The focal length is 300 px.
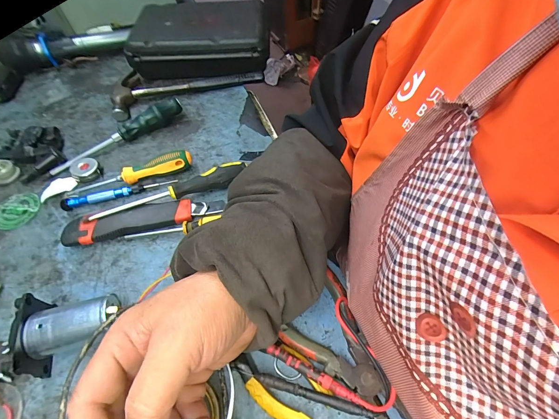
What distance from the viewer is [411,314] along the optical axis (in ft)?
0.55

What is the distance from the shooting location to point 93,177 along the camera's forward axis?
1.343ft

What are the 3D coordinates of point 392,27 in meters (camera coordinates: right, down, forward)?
(0.087, -0.140, 0.221)

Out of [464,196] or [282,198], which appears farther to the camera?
[282,198]

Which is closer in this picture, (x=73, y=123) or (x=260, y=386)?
(x=260, y=386)

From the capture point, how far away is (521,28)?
0.492ft

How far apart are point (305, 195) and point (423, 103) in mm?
118

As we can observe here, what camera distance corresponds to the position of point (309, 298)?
0.838 ft

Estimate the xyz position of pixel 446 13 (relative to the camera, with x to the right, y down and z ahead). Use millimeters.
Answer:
(112, -131, 191)

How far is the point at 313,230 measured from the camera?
253 mm

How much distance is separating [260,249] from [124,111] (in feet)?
1.25

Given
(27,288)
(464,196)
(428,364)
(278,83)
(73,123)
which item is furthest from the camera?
(278,83)

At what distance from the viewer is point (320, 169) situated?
1.000 ft

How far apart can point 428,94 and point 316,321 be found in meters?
0.23

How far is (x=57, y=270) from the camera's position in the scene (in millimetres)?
345

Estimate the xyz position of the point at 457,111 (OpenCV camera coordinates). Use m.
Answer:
(0.104, -0.057, 0.167)

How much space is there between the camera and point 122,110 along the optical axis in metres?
0.47

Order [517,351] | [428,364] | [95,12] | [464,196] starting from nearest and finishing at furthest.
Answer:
[517,351] → [464,196] → [428,364] → [95,12]

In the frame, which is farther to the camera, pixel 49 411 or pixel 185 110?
pixel 185 110

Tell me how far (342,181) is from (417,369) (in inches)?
7.39

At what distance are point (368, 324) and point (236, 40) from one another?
19.29 inches

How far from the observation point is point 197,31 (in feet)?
1.71

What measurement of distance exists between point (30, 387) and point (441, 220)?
1.229 ft
